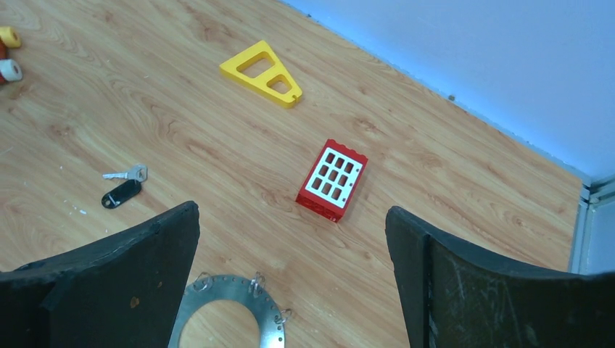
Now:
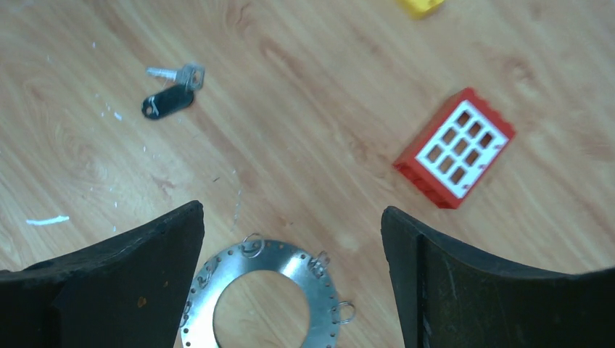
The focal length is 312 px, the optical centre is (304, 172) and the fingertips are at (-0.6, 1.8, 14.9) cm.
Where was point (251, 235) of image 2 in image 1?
[200, 276]
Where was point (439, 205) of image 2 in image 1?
[335, 220]
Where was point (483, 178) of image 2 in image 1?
[358, 193]
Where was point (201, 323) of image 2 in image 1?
out of view
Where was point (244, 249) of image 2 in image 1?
[196, 288]
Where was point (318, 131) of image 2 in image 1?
[236, 190]
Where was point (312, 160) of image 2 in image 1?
[237, 211]
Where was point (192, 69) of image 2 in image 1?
[138, 168]
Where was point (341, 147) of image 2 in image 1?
[256, 197]
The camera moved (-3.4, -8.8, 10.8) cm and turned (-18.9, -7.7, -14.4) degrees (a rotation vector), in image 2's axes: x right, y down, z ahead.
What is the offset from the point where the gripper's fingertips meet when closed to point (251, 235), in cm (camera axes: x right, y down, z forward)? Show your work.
In image 1: (200, 276)
Lens distortion: small
With the camera's turn undone = (200, 276) rotated by (18.9, 7.7, 14.4) degrees = (240, 147)
Shift in y = 147 − 235 = -88 px
Pixels from centre = 147 − 172 = -25 px
Depth = (focal length × move down − pixels from centre × move ahead) / shift = (312 × (-8.8) − (-25) × 10.8) / (-88) = (-2745.6 − (-270)) / (-88) = -2475.6 / (-88) = 28.1 cm
Right of the camera = (x − centre x) × depth / focal length = (251 − 304) × 28.1 / 312 = -4.8 cm
Down from the camera = (y − centre y) × depth / focal length = (235 − 172) × 28.1 / 312 = 5.7 cm
Offset = (right, down, depth) − fingertips = (-4.8, 5.7, 28.1) − (-0.6, 1.8, 14.9) = (-4.2, 3.9, 13.2) cm
Between the fingers? no
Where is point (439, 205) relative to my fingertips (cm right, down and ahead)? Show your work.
In image 1: (335, 220)
Lens distortion: small
With the camera's turn undone = (335, 220) rotated by (18.9, 7.7, 14.4) degrees = (378, 129)
Shift in y = 129 − 205 = -76 px
Pixels from centre = 129 − 172 = -43 px
Depth = (focal length × move down − pixels from centre × move ahead) / shift = (312 × (-8.8) − (-43) × 10.8) / (-76) = (-2745.6 − (-464.4)) / (-76) = -2281.2 / (-76) = 30.0 cm
Right of the camera ≈ 13.2 cm
Down from the camera ≈ 3.2 cm
Offset = (right, down, depth) − fingertips = (13.2, 3.2, 30.0) − (-0.6, 1.8, 14.9) = (13.8, 1.4, 15.1) cm
Between the fingers? no
